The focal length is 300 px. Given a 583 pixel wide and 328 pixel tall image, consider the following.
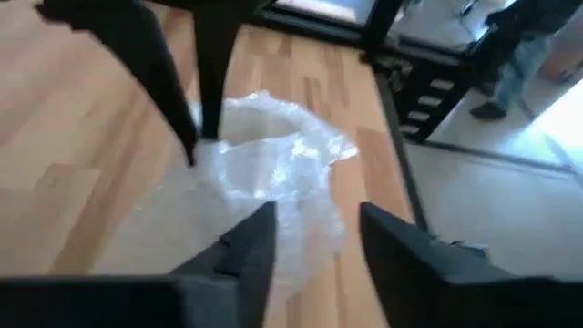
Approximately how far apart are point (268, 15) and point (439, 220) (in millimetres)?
1232

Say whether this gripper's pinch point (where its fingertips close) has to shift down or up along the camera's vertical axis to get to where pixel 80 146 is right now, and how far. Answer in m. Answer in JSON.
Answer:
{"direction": "up", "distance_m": 0.039}

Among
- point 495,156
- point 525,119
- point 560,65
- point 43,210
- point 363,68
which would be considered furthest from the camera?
point 560,65

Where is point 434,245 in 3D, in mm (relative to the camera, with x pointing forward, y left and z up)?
(71, -34, -19)

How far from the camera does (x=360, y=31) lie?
53.2 centimetres

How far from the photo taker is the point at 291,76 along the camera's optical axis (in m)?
0.440

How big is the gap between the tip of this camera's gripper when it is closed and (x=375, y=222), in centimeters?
2.5

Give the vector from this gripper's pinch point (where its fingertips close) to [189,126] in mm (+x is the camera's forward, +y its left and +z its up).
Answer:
(27, 58, 38)

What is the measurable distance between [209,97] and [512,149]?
224.0 centimetres

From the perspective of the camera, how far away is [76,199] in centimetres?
25.0

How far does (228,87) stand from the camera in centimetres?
39.1

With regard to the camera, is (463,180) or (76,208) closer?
(76,208)

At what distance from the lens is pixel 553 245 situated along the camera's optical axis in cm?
141.9

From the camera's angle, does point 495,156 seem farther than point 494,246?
Yes

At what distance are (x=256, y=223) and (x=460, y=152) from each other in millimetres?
1917

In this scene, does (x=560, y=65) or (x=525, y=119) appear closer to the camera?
(x=525, y=119)

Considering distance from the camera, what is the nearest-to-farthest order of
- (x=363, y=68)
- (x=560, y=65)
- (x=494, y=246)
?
(x=363, y=68) → (x=494, y=246) → (x=560, y=65)

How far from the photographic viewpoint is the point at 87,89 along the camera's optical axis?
331 millimetres

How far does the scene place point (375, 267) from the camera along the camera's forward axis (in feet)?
0.297

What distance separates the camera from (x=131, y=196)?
26.4 centimetres

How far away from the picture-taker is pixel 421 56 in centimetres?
54.6

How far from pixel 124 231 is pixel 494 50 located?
2.151 ft

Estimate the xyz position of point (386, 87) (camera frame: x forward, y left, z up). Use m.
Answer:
(0.487, -0.153, 0.132)

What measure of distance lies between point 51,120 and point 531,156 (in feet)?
7.731

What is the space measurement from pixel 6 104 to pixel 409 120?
65.3 centimetres

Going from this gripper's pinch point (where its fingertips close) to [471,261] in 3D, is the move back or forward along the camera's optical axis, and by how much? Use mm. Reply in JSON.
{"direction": "back", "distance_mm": 45}

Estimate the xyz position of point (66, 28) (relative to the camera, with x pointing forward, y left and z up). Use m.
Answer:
(0.389, 0.303, 0.184)
